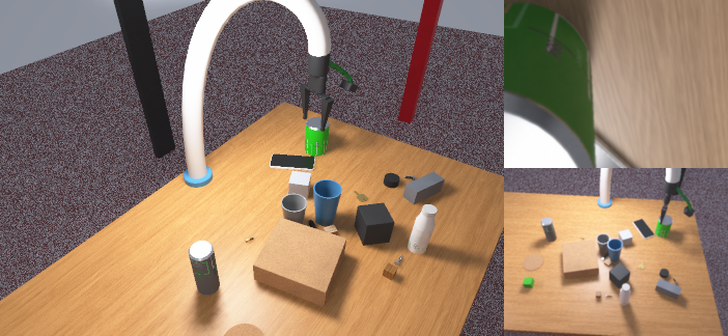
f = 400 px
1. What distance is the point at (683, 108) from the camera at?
235mm
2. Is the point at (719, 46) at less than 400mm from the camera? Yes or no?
Yes
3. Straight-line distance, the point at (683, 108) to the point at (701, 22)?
49mm
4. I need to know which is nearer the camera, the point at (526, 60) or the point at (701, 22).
The point at (526, 60)
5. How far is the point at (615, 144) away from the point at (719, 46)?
80mm
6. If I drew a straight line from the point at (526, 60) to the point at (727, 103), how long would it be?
140mm
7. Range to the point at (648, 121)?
237mm
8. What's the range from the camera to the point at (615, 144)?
242mm
